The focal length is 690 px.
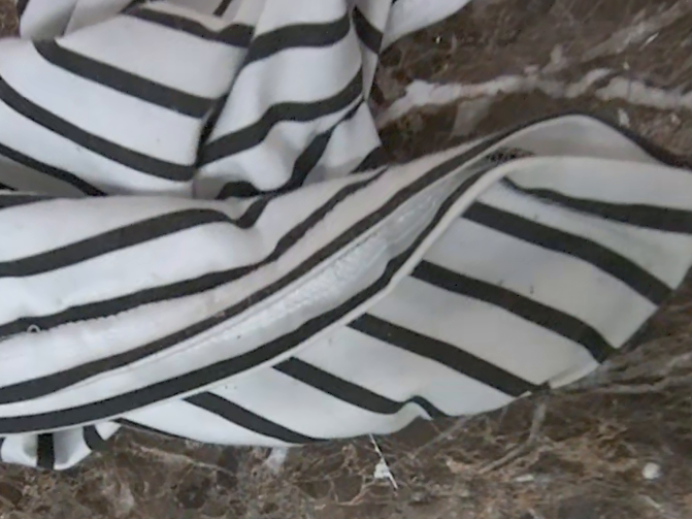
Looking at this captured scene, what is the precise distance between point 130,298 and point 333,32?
85mm

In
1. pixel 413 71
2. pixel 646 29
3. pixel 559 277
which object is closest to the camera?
pixel 559 277

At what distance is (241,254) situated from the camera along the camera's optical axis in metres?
0.19

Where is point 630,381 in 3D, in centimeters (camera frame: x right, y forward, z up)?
(7.6, 18.5, -3.1)

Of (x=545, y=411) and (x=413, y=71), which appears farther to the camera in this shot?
(x=413, y=71)

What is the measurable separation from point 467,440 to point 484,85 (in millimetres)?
96

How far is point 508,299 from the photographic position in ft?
0.59

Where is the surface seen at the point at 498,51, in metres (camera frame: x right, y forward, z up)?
(0.043, 0.214, 0.053)

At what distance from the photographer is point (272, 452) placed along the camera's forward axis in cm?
21.6

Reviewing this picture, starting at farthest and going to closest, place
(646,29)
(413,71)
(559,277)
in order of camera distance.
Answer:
(413,71), (646,29), (559,277)

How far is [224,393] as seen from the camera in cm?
19.8

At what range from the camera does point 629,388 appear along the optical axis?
18.4 centimetres

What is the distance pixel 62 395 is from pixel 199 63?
0.309 feet

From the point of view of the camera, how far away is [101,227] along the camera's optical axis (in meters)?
0.19

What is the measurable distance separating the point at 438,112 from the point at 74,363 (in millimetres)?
126

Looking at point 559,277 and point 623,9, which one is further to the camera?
point 623,9

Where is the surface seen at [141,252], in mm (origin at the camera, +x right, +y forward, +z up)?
(-57, 194, 1)

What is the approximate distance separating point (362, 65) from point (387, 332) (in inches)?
2.90

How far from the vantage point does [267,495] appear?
0.700 ft

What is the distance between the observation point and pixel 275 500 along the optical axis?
0.21m

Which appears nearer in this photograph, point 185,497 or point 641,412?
point 641,412

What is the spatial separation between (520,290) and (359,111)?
0.225 feet

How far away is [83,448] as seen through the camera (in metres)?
0.23
